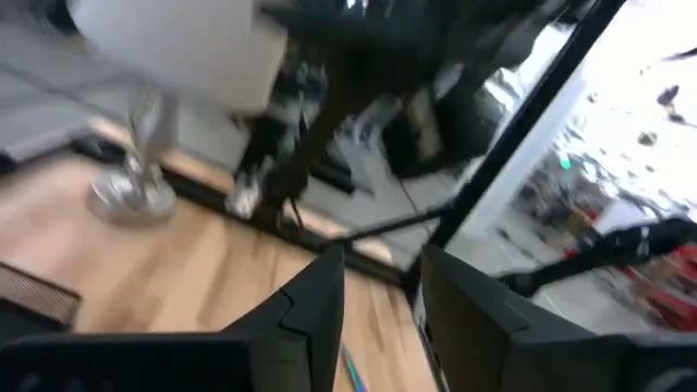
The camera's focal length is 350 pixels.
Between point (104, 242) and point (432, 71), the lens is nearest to point (432, 71).
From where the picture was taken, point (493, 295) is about 7.2 centimetres away.
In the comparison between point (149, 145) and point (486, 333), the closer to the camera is point (486, 333).
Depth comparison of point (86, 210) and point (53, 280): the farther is point (86, 210).
